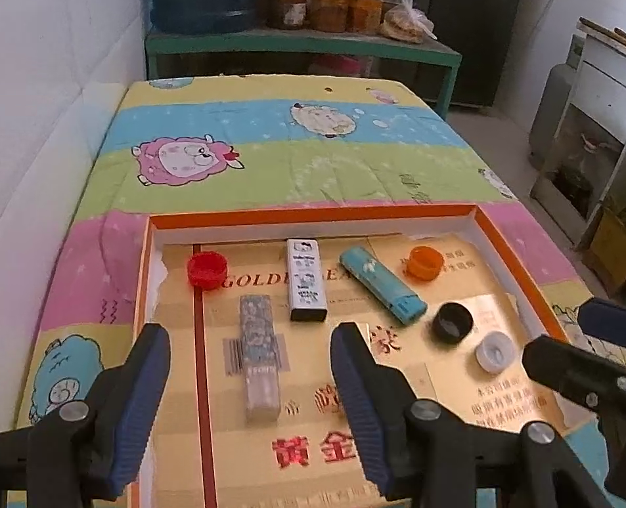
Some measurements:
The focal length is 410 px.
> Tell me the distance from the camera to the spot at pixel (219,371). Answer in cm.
roughly 24.2 centimeters
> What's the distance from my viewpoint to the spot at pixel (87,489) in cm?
roughly 5.9 centimeters
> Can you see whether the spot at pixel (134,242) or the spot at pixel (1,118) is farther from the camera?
the spot at pixel (134,242)
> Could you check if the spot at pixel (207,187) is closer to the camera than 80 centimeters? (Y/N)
Y
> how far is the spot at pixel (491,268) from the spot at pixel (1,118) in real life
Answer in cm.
roughly 40.9 centimeters
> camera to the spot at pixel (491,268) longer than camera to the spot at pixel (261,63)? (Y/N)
N
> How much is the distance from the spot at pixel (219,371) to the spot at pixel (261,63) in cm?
roughly 154.6 centimeters
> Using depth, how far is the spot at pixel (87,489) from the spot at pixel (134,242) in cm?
roughly 28.3 centimeters
